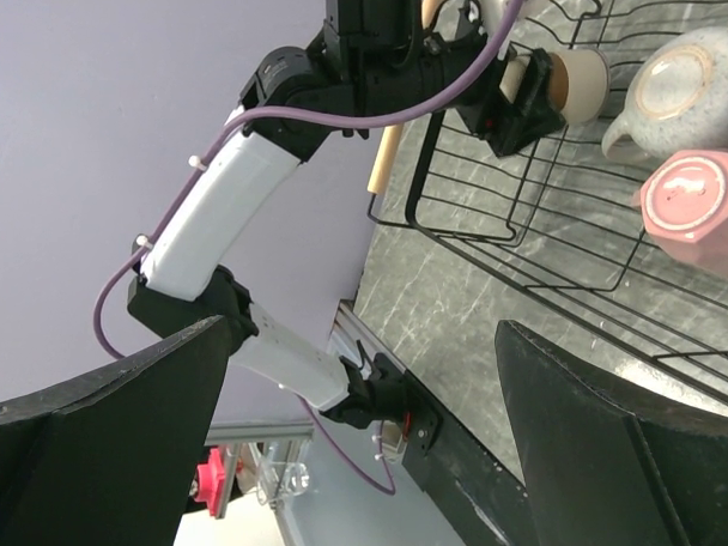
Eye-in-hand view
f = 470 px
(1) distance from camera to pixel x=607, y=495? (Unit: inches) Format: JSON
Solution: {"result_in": 3.0}
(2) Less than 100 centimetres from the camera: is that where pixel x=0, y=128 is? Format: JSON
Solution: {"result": true}
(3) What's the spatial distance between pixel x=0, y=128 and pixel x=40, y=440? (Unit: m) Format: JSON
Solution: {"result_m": 0.786}
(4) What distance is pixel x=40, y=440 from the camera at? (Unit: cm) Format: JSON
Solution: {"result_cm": 6.9}
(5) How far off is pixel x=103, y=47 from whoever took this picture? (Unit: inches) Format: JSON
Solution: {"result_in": 26.7}
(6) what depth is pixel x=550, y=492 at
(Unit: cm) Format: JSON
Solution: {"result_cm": 10.1}
